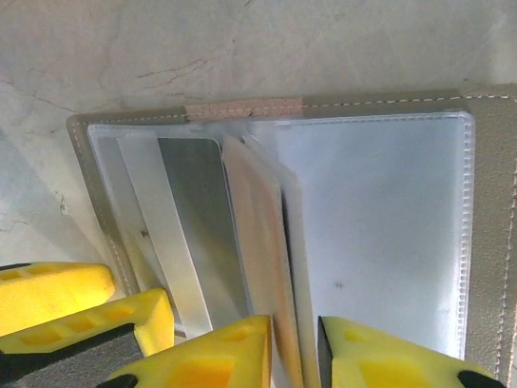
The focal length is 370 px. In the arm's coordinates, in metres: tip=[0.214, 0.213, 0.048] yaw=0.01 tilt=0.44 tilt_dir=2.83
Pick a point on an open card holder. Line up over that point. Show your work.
Open card holder: pixel (498, 203)
Going straight down, the gripper lands at: (296, 333)
Offset right in the image ≈ 0.042 m
Offset up in the image ≈ 0.030 m
Image right, in the arm's axes = (cos(yaw), sin(yaw)) = (cos(0.01), sin(0.01)) = (1.000, 0.010)
Image up, in the arm's axes = (-sin(yaw), cos(yaw)) = (-0.010, 1.000)
Move = offset right * image right + offset up * image up = 0.042 * (1.000, 0.010) + 0.030 * (-0.010, 1.000) = (0.042, 0.030) m
Goal = tip + move = (0.214, 0.213) + (0.042, 0.030) = (0.256, 0.243) m
Length of the move = sqrt(0.042^2 + 0.030^2) = 0.052 m
Lined up before moving (within 0.02 m)? 0.052 >= 0.02, so no
